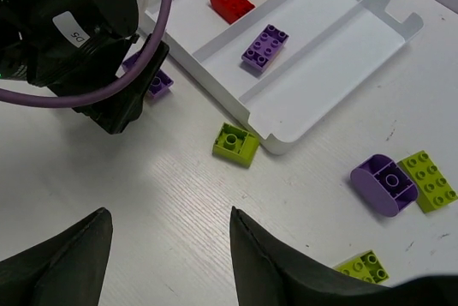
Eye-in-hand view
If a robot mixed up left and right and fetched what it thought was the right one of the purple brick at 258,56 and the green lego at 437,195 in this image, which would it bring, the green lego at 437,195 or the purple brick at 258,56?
The purple brick.

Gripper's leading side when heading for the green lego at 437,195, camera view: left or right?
Right.

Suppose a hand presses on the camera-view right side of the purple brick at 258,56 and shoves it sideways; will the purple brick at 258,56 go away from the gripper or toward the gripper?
Toward the gripper.

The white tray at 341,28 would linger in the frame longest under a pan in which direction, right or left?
Right.

